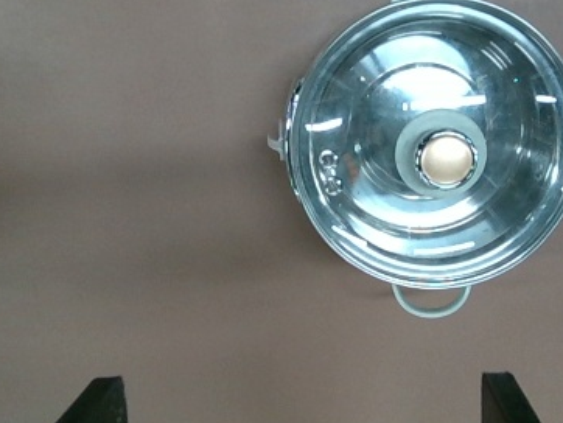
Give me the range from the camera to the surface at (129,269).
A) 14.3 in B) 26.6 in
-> B
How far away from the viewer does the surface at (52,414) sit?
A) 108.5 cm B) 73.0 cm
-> B
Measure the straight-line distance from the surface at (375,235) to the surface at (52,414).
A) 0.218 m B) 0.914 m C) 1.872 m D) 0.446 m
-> D
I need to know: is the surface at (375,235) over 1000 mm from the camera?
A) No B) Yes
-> A
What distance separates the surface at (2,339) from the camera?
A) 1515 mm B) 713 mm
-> B
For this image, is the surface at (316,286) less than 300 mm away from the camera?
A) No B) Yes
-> A
